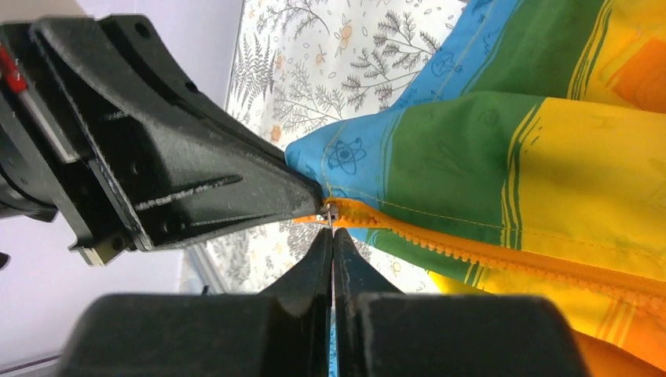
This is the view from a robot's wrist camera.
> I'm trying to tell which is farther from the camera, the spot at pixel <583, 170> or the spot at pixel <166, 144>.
spot at pixel <166, 144>
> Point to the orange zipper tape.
<510, 263>
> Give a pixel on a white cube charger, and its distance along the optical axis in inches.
Not found.
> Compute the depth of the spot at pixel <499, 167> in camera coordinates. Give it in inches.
5.0
